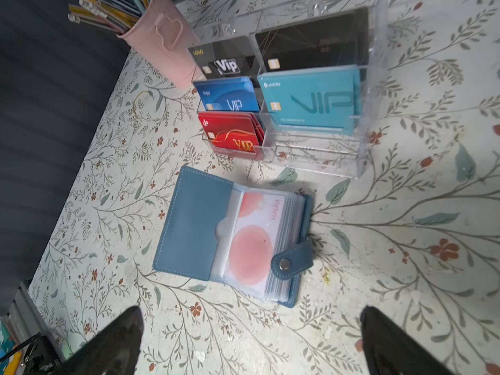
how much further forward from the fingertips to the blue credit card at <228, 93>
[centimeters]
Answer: Around 20.4 centimeters.
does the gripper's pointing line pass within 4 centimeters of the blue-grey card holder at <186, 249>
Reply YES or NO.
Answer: NO.
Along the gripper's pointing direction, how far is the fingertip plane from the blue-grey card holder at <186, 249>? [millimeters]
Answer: Around 122 millimeters.
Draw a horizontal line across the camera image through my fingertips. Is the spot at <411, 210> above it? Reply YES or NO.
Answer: YES.
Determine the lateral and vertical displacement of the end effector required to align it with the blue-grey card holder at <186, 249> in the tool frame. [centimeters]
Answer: Left: 6.7 centimeters, down: 6.6 centimeters.
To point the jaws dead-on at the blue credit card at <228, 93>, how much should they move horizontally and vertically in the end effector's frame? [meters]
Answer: Left: 0.024 meters, up: 0.068 meters.
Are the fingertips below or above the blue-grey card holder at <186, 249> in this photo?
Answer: Below.
